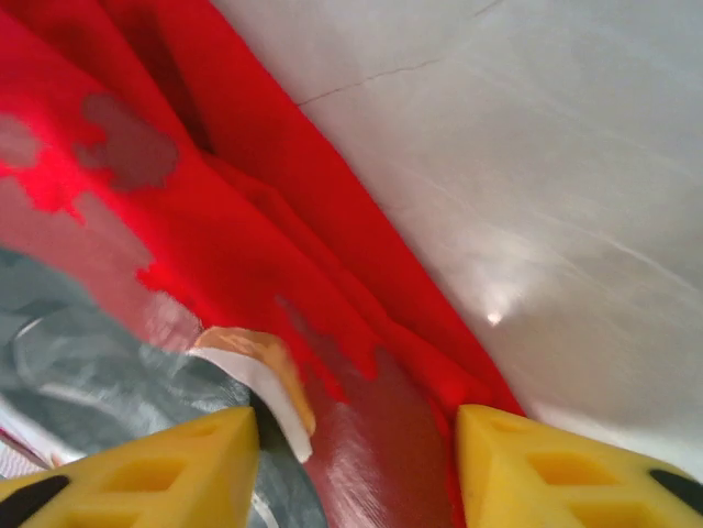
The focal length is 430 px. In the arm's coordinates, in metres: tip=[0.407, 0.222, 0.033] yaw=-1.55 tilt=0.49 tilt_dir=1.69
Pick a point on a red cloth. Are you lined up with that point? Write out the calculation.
Red cloth: pixel (261, 219)
Going straight down, the gripper lands at: (353, 428)
Gap right in the image ≈ -0.020 m
Gap up in the image ≈ 0.044 m
Image right, in the arm's axes = (cos(yaw), sin(yaw)) = (cos(-1.55), sin(-1.55)) = (0.021, -1.000)
Image up, in the arm's axes = (-sin(yaw), cos(yaw)) = (1.000, 0.021)
Move = gap right × image right + gap up × image up = -0.020 × (0.021, -1.000) + 0.044 × (1.000, 0.021) = (0.044, 0.021) m
Target = tip + move = (0.407, 0.222) + (0.044, 0.021) = (0.451, 0.243) m
Length of the move = √(0.044² + 0.021²) = 0.049 m
Lined up (within 0.02 m)? 0.049 ≥ 0.02, so no
